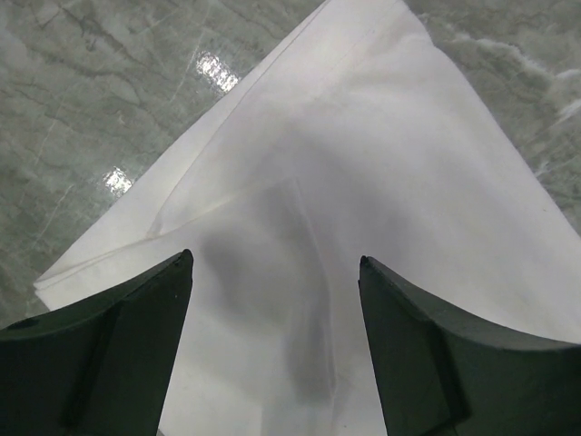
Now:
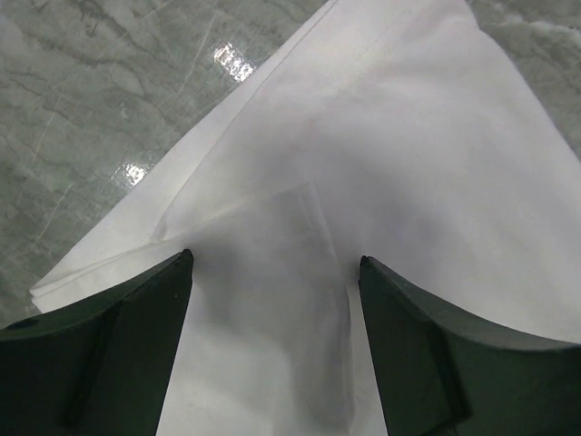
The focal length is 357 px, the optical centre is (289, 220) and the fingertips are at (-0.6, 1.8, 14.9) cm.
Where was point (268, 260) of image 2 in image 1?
[256, 251]
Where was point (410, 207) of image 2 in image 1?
[381, 201]
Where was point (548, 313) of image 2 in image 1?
[505, 295]
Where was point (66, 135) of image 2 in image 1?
[67, 140]
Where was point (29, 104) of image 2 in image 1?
[32, 111]
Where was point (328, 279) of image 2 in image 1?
[310, 266]
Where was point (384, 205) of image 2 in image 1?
[358, 200]
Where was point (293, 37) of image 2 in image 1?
[274, 52]
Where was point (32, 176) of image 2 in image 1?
[34, 178]
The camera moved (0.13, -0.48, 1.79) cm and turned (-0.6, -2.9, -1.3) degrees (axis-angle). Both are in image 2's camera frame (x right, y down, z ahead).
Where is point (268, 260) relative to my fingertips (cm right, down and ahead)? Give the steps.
In image 1: (256, 251)
Lens distortion: small
Corrected for the turn = (256, 251) rotated by (0.6, 2.9, 1.3) degrees = (274, 247)
Shift in y = 247 - 260 = -13 px
Pixels from centre = 247 - 220 = 27 px
Depth = (focal length * move down - pixels from centre * move ahead) / shift = (357 * (-0.48) - 27 * 1.79) / (-13) = (-171.36 - 48.33) / (-13) = -219.69 / (-13) = 16.9 cm
Right of the camera = (x - centre x) * depth / focal length = (268 - 289) * 16.9 / 357 = -1.0 cm
Down from the camera = (y - centre y) * depth / focal length = (260 - 220) * 16.9 / 357 = 1.9 cm
Offset = (right, down, depth) - fingertips = (-1.0, 1.9, 16.9) - (-0.6, 1.8, 14.9) = (-0.4, 0.1, 2.0) cm
Is that point where the fingertips would close? maybe
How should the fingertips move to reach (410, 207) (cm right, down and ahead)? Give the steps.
In image 1: (381, 201)
Lens distortion: small
Corrected for the turn = (381, 201) rotated by (0.6, 2.9, 1.3) degrees = (401, 199)
Shift in x = 401 - 410 = -9 px, too small to triangulate
Depth ~ 15.3 cm
Right of the camera = (x - centre x) * depth / focal length = (410 - 289) * 15.3 / 357 = 5.2 cm
Down from the camera = (y - centre y) * depth / focal length = (207 - 220) * 15.3 / 357 = -0.6 cm
Offset = (right, down, depth) - fingertips = (5.2, -0.6, 15.3) - (-0.6, 1.8, 14.9) = (5.8, -2.4, 0.4) cm
Is that point where the fingertips would close? no
